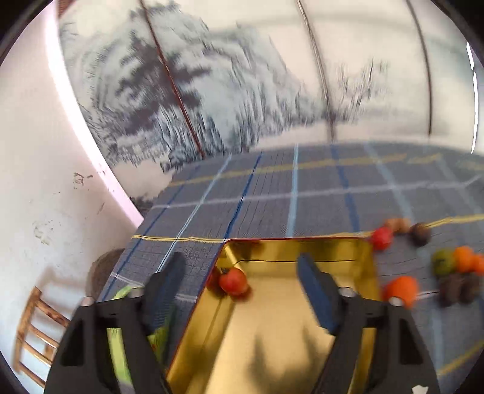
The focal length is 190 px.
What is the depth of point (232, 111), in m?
0.58
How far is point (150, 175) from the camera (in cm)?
76.7
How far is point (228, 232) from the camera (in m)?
0.32
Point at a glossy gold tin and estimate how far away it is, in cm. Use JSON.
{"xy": [302, 318], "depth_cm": 17.1}
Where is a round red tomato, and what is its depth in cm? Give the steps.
Pixel: (233, 281)
Edge pixels: (224, 292), (245, 274)
Apparent size = sqrt((245 - 224)^2 + (292 - 274)^2) = 28 px
Physical size ≈ 3.3 cm
Depth = focal length * physical size / apparent size = 190 * 3.3 / 28 = 22.4 cm
